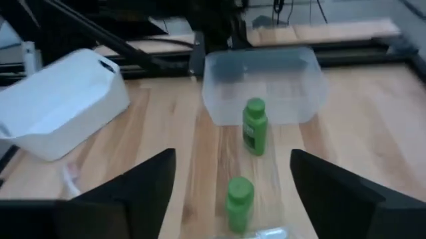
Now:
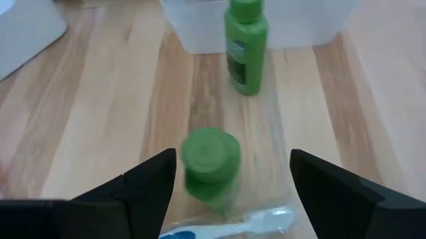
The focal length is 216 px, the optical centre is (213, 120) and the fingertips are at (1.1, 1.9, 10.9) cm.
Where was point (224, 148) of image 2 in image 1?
[247, 185]
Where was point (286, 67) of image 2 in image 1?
[281, 136]
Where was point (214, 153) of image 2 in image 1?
[243, 189]
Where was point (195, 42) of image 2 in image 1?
[221, 119]
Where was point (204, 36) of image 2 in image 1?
[227, 115]
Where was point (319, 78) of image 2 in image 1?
[302, 143]
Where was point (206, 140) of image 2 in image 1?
[238, 182]
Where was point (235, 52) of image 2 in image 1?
[249, 131]
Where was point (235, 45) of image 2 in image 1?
[249, 127]
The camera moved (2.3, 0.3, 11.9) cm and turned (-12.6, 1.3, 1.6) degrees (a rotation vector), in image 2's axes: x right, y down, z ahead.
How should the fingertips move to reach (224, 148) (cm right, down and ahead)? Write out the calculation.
Same point in image 1: (247, 185)
Lens distortion: small, but the shift is too small to rely on once the turn is undone
Depth by eye ~ 9.5 cm
Right of the camera = (x - centre x) * depth / focal length = (224 - 213) * 9.5 / 216 = 0.5 cm
Down from the camera = (y - centre y) * depth / focal length = (148 - 120) * 9.5 / 216 = 1.2 cm
From the fingertips = (right, down, depth) - fingertips = (0.5, 1.2, 9.5) - (1.1, 1.9, 10.9) = (-0.6, -0.7, -1.4) cm
Is that point where the fingertips would close? maybe
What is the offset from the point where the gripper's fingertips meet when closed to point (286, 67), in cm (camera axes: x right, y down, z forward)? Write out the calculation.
Same point in image 1: (281, 136)
Lens distortion: small, but the shift is too small to rely on once the turn is undone
Depth by eye ~ 22.9 cm
Right of the camera = (x - centre x) * depth / focal length = (286 - 213) * 22.9 / 216 = 7.7 cm
Down from the camera = (y - centre y) * depth / focal length = (67 - 120) * 22.9 / 216 = -5.6 cm
From the fingertips = (right, down, depth) - fingertips = (7.7, -5.6, 22.9) - (1.1, 1.9, 10.9) = (6.6, -7.5, 12.0) cm
Is that point where the fingertips would close? no
